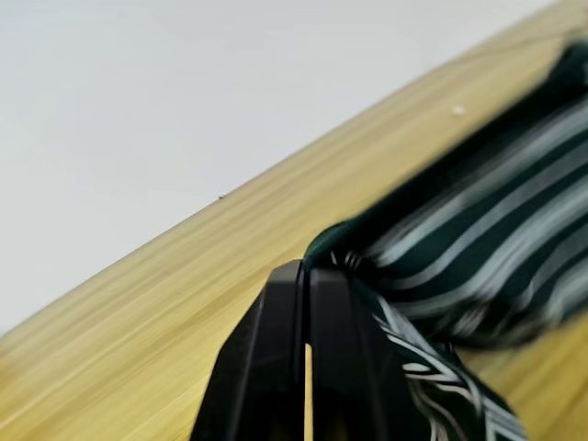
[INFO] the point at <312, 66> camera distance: 0.606 m
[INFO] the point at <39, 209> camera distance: 0.508 m
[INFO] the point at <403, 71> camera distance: 0.694 m
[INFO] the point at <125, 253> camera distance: 0.595 m
